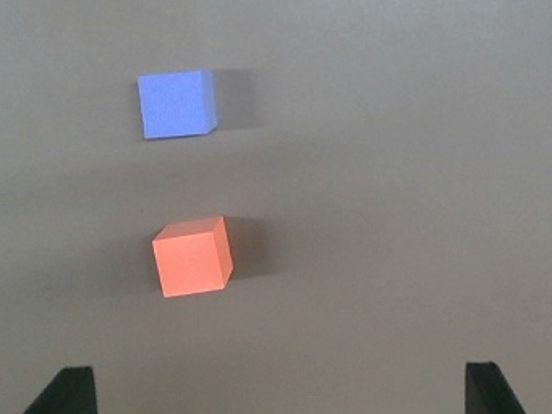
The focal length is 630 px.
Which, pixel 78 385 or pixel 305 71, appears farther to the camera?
pixel 305 71

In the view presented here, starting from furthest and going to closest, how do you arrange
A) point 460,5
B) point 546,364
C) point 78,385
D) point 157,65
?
point 546,364 > point 157,65 > point 460,5 > point 78,385

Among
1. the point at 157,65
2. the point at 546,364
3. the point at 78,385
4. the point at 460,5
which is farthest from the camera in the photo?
the point at 546,364

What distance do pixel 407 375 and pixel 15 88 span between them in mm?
529

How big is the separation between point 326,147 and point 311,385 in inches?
10.81

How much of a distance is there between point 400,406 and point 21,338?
437 mm

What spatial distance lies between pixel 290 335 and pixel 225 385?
0.10 meters

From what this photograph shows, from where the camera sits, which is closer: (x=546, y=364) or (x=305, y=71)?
(x=305, y=71)

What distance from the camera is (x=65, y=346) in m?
0.74

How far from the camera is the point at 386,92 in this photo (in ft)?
2.08

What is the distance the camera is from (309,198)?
672mm

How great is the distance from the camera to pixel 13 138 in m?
0.69

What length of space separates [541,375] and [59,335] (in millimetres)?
546

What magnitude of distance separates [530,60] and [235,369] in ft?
1.53

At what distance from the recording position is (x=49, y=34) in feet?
2.14

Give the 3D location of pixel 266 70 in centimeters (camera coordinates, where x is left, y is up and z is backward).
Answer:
(1.0, 14.2, -64.0)

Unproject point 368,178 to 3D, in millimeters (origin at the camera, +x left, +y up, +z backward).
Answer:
(-98, 31, -661)

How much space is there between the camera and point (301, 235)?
68.4 centimetres

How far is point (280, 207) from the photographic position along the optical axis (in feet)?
2.23

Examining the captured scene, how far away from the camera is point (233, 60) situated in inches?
25.23

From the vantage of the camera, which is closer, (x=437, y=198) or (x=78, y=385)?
(x=78, y=385)

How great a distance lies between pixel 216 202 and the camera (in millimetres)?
683

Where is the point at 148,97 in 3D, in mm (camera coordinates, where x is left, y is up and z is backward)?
(120, 104, -596)
